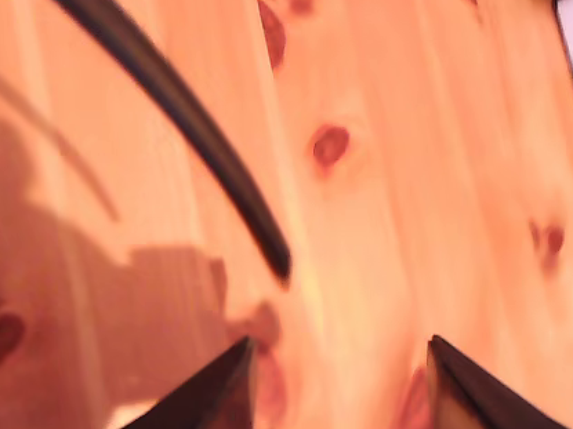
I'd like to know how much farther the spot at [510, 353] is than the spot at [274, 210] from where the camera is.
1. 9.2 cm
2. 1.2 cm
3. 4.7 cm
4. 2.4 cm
3
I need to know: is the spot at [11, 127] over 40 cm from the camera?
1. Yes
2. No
2
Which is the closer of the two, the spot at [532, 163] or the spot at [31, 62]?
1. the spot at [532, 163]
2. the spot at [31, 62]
2
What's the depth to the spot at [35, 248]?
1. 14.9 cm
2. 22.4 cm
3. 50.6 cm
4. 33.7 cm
2
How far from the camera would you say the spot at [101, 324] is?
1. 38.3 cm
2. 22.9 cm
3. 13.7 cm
2
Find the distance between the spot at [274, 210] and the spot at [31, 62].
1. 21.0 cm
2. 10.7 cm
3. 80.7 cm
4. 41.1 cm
2
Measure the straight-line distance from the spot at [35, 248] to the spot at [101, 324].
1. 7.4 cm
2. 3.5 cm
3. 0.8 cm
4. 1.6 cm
2
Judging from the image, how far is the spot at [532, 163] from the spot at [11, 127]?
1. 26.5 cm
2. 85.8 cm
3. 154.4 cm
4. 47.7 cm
1
